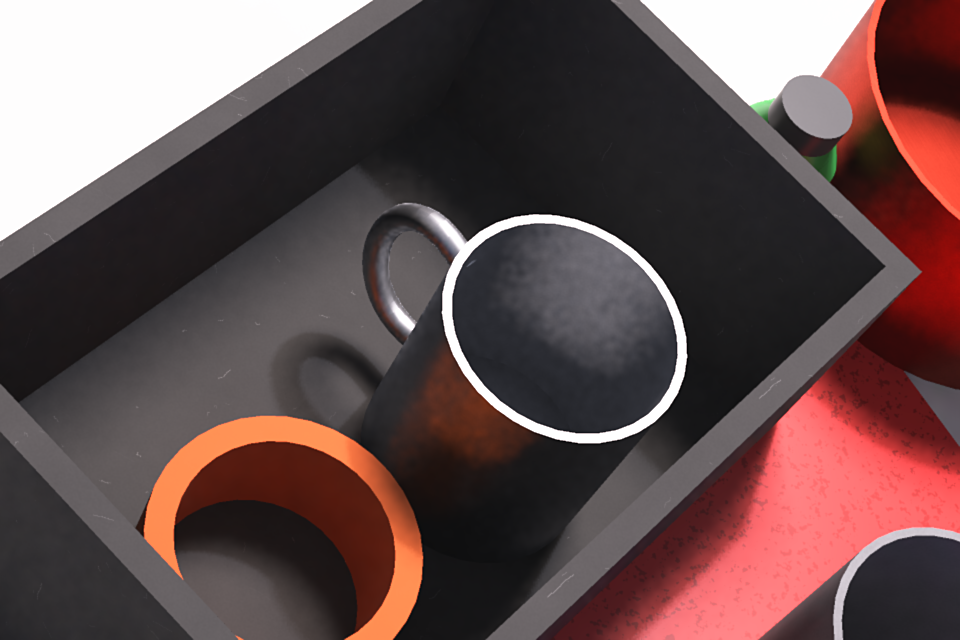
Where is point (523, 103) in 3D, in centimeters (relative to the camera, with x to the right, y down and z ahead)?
(1.7, -8.6, 85.5)

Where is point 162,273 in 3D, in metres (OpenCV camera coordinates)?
(-0.114, -0.017, 0.777)

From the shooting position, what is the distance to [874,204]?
85.7cm

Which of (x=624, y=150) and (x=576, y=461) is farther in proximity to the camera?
(x=624, y=150)

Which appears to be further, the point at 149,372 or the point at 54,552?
the point at 149,372

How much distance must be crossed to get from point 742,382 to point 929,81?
21.4cm

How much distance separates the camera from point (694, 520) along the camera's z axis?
83.5 centimetres

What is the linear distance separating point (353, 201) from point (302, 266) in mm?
39

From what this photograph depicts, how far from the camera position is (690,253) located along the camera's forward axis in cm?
83.7

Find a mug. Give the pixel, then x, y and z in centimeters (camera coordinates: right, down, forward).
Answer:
(539, 354), at (2.3, 1.3, 82.1)

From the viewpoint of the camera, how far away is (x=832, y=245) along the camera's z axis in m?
0.78

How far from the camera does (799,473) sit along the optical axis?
862 millimetres

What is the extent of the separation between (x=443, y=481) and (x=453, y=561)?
0.05 m

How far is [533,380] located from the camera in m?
0.83

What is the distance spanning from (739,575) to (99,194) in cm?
30.0

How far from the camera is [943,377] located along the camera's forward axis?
902mm

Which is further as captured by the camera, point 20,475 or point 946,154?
point 946,154

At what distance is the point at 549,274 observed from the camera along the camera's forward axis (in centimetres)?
78.0
